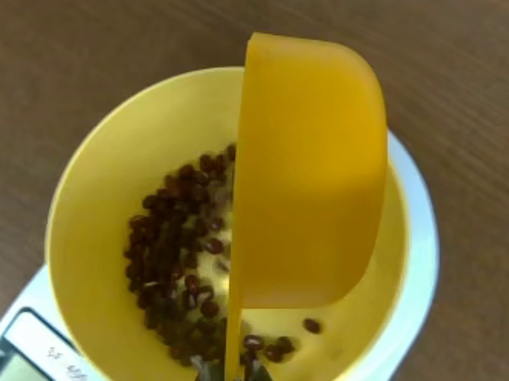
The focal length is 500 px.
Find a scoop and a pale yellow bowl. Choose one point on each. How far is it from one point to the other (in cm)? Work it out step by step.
Scoop: pixel (311, 165), depth ≈ 10.2 cm
Pale yellow bowl: pixel (174, 123), depth ≈ 19.8 cm
Offset in the image plane ≈ 4.7 cm
Depth offset = 19.8 - 10.2 = 9.6 cm
Distance = sqrt(offset in the image plane^2 + depth offset^2) = sqrt(4.7^2 + 9.6^2) = 10.7 cm
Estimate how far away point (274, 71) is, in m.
0.108
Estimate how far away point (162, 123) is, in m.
0.195
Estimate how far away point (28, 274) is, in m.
0.255
